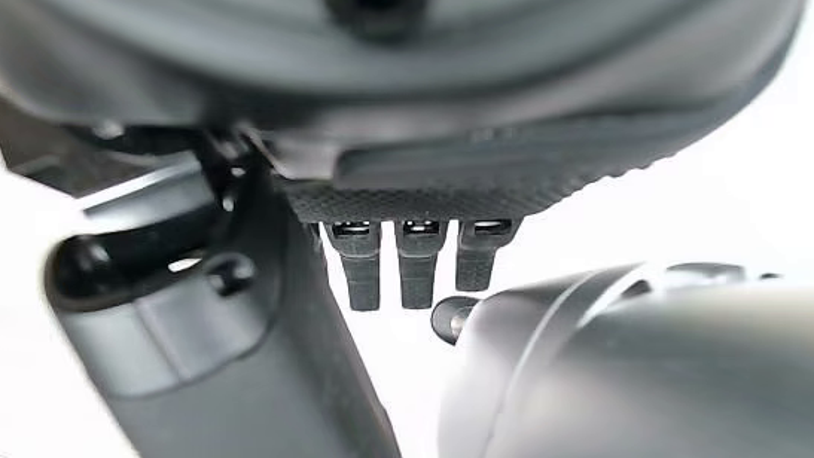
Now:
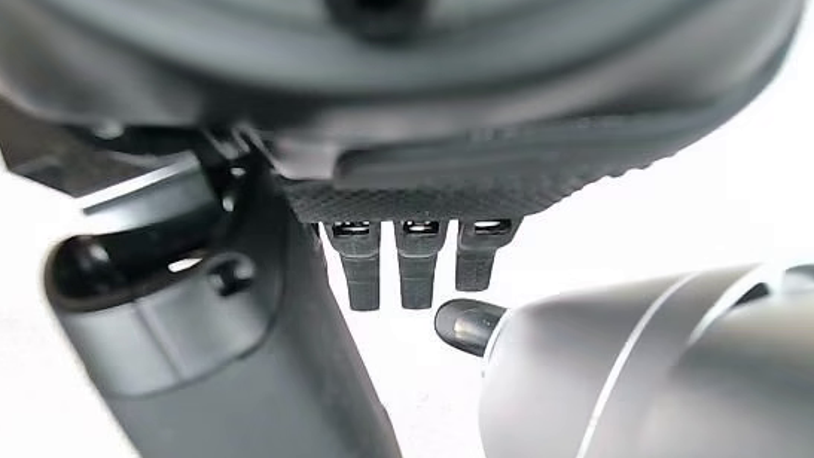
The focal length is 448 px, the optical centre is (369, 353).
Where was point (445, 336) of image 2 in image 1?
[442, 334]
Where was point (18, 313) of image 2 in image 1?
[28, 308]
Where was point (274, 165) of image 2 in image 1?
on the gripper
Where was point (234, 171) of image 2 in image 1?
on the gripper
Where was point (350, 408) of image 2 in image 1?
on the gripper
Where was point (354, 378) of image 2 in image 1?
on the gripper
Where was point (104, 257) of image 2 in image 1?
on the gripper
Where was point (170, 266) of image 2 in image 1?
on the gripper
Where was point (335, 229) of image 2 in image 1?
on the gripper
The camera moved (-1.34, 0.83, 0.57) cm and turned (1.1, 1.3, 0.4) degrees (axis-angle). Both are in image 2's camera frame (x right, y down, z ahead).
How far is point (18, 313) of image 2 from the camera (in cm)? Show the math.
Same point in image 1: (28, 308)
Lens distortion: small
Without the rotation = (28, 308) rotated by (-1.1, -1.3, -0.4) degrees = (12, 318)
Disparity in x = 12 − 18 = -6 px, too small to triangulate
Estimated depth ≈ 63.8 cm
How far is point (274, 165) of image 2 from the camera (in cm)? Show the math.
Same point in image 1: it moves with the camera, so can't triangulate
Estimated depth ≈ 6.1 cm
